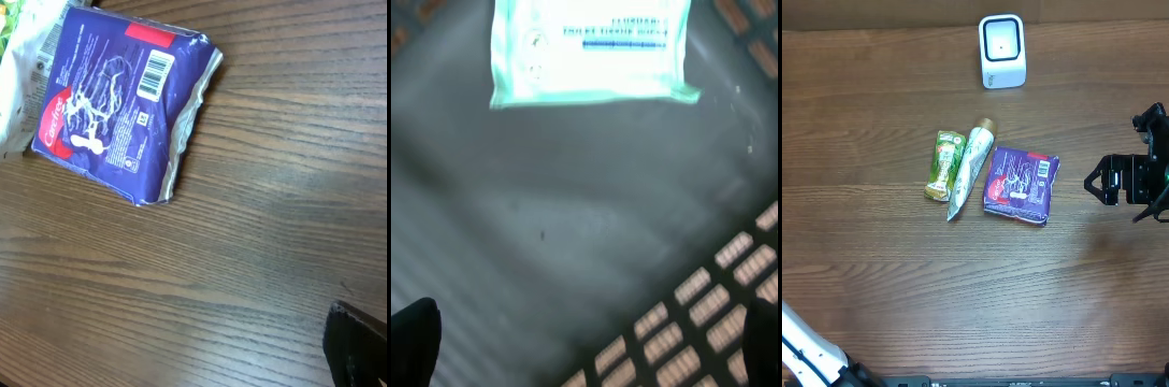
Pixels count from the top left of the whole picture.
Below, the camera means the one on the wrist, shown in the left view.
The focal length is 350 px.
- Depth to the white barcode seen at (153, 76), please. (Unit: mm) Number only.
= 242
- wrist cam says up or down from the gripper's centerline for the white barcode seen at (153, 76)?
= up
